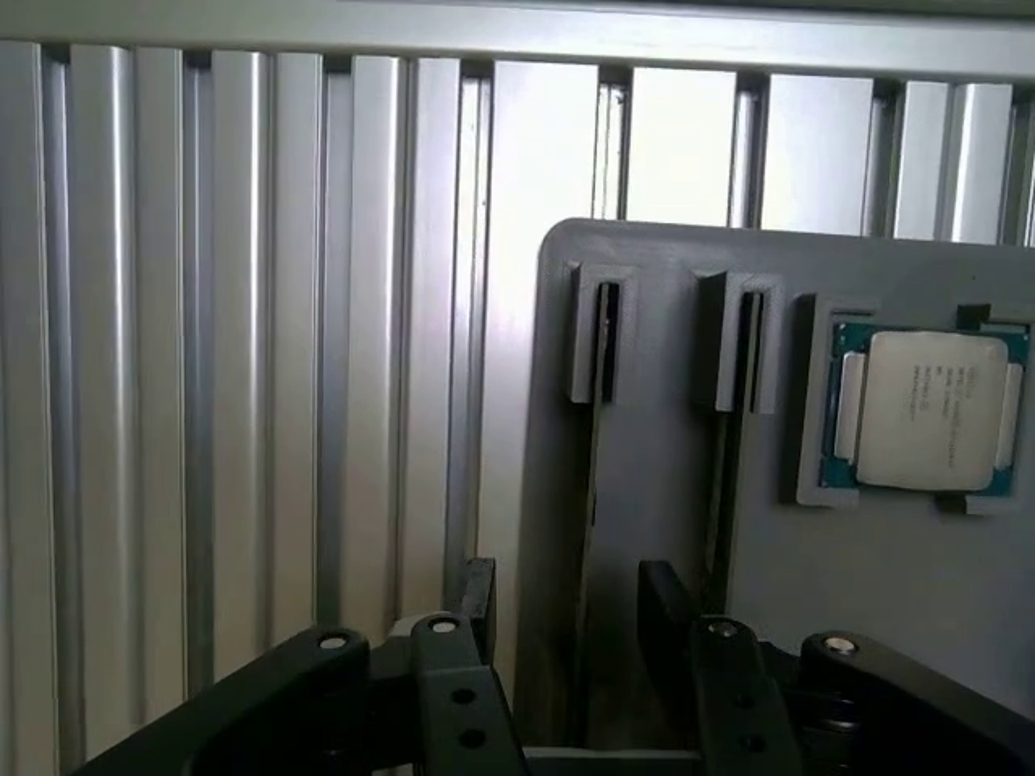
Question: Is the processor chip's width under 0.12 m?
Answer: yes

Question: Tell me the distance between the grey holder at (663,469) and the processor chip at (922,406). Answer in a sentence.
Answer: Between the grey holder and the processor chip, the distance is 0.070 m.

